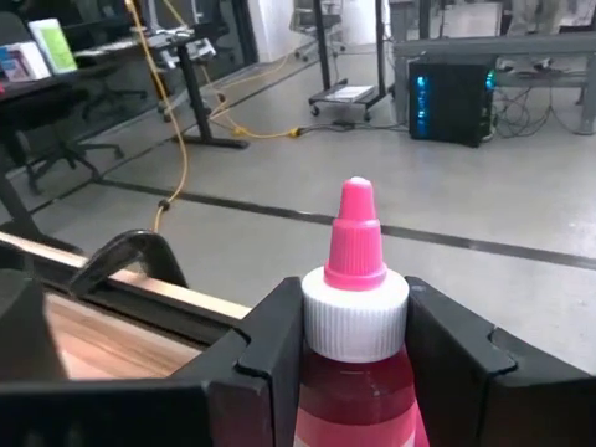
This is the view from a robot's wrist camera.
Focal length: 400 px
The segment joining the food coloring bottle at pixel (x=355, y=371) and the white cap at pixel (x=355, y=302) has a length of 17 mm.
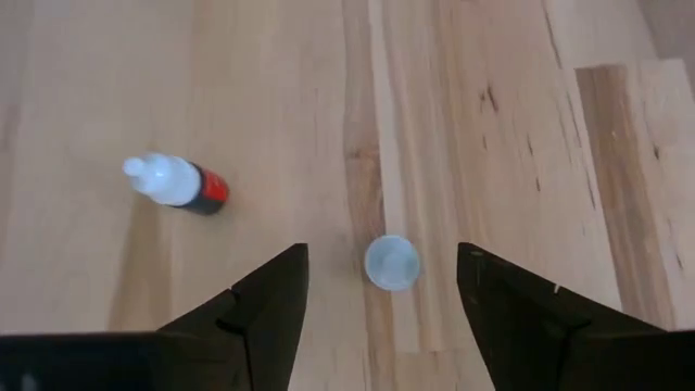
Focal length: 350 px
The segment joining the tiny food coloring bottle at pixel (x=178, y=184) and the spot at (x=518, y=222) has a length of 130 mm.
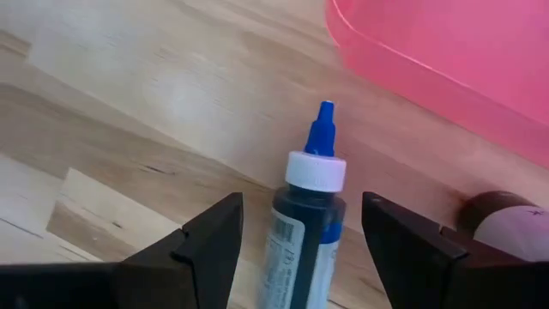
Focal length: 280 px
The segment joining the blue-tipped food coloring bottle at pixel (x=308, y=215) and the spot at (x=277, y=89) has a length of 68 mm.
